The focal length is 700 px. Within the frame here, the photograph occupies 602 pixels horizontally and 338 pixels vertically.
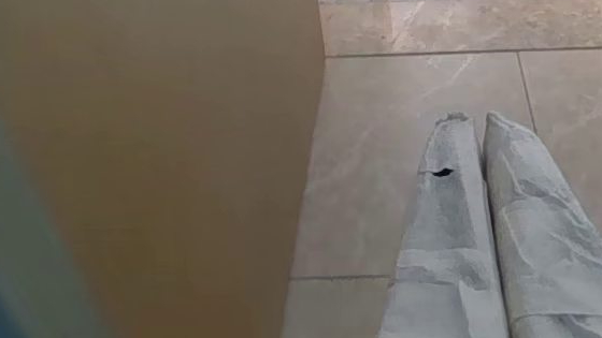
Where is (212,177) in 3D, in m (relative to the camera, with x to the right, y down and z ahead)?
(-0.082, 0.009, 0.707)

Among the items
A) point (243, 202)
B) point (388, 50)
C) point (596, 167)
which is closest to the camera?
point (243, 202)

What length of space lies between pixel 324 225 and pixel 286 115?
0.181m

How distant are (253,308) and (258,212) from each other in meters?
0.116

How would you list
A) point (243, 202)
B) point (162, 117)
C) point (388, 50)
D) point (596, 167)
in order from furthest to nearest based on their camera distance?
point (388, 50), point (596, 167), point (243, 202), point (162, 117)

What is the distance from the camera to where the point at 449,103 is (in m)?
1.302

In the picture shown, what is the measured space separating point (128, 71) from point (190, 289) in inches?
7.99

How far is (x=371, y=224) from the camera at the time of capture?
1087mm

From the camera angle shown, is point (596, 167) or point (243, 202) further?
point (596, 167)

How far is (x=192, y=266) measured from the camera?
64.0 cm

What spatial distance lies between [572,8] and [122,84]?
129.8cm

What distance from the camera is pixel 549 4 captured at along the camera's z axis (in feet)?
5.106

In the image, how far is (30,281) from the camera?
1.465ft

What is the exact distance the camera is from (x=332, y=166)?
47.59 inches

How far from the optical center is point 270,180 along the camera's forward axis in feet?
3.089

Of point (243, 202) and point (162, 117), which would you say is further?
point (243, 202)

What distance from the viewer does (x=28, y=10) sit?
1.347ft

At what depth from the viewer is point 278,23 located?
1.034m

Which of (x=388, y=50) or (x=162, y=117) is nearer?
(x=162, y=117)

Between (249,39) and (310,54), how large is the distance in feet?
1.409

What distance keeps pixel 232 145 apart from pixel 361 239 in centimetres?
35.5

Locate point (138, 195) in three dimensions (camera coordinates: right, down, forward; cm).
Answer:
(-11.4, 2.0, 53.5)

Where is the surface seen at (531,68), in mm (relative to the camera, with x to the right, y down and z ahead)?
(465, -204, 1367)
